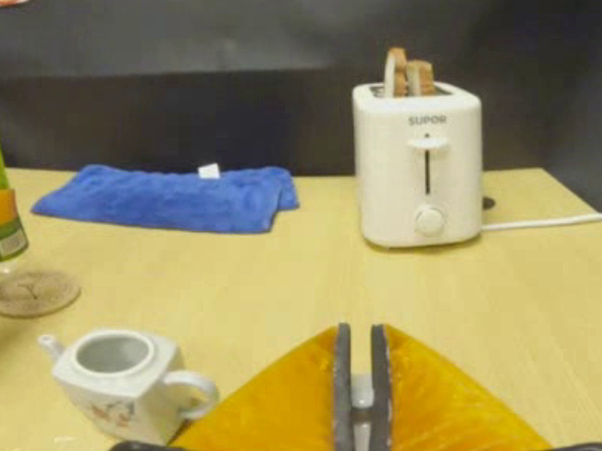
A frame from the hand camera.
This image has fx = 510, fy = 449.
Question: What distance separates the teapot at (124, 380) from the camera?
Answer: 8.9in

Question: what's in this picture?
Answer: A gripper's view of a light wood table with some kitchen items and a folded cloth on it.

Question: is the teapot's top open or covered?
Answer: The top of the teapot is open.

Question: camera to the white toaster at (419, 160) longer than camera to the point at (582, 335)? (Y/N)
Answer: Y

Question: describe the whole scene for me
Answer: A light wooden table stands in front of a dark backdrop, with a white toaster holding bread at the back right and a blue cloth at the back left. A white teapot sits at the front left, near a round wooden coaster and part of a green bottle at the edge. The gripper's fingers and orange parts show at the bottom.

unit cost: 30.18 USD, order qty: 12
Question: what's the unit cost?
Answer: 30.18 USD

